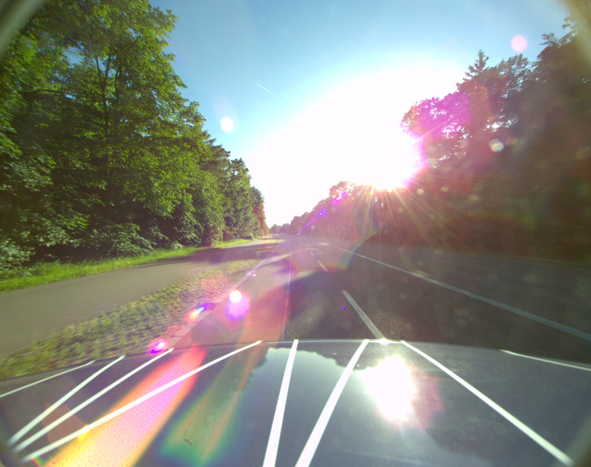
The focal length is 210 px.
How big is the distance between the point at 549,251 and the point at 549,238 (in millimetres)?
1164

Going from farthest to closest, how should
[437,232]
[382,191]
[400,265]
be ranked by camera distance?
[382,191] → [437,232] → [400,265]

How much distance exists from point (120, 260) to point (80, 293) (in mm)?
5792

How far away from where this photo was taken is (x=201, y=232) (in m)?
20.4

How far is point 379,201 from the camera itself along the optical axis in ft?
138

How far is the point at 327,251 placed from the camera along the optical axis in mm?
17549

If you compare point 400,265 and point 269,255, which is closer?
point 400,265

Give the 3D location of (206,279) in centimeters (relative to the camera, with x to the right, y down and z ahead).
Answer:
(-331, 160, 763)

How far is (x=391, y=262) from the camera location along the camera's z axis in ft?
36.3

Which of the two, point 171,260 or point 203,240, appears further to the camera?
point 203,240

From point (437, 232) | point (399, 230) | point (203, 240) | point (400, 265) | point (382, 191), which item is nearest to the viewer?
point (400, 265)

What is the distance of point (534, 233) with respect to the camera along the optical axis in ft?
43.6

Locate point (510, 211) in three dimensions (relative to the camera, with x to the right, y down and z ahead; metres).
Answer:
(14.26, -1.66, 13.84)

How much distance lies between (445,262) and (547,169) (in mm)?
8696

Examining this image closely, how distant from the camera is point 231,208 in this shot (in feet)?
104

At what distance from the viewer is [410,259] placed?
40.1ft

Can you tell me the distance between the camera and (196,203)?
18798 mm

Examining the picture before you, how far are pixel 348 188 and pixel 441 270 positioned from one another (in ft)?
199

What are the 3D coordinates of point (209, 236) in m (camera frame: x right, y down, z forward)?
(-8.97, 0.05, 21.32)

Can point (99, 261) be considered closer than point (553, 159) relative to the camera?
Yes

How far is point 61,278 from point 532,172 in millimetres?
24709

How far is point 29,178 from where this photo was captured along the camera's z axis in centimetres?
578

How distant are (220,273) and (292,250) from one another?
12.0 metres
